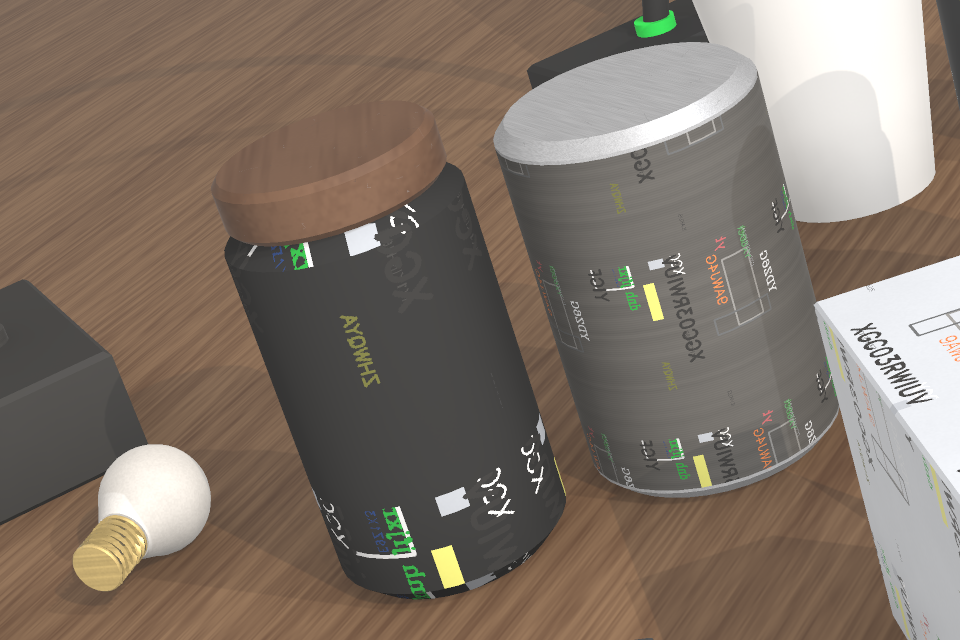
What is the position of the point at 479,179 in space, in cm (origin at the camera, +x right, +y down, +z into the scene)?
(0.0, -5.9, 86.5)

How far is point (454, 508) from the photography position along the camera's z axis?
548mm

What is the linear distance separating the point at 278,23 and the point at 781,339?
0.71 meters

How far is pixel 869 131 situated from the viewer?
2.287 feet

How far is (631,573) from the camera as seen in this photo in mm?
548

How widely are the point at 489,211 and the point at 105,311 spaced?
166 millimetres

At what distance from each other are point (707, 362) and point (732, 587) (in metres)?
0.06

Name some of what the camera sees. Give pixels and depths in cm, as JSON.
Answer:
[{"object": "bulb", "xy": [143, 513], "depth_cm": 61.5}]

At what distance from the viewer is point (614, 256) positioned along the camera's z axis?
0.54m

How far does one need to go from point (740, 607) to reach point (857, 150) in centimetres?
23.2

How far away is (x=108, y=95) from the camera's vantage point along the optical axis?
1.18 m

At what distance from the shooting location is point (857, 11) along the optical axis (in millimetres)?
676

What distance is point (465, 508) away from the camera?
549mm

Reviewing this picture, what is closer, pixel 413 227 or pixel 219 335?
pixel 413 227

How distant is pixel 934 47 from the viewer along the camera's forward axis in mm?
846

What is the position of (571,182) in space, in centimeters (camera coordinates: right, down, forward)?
(2.4, -3.6, 53.6)

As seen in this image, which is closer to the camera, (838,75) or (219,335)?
(838,75)
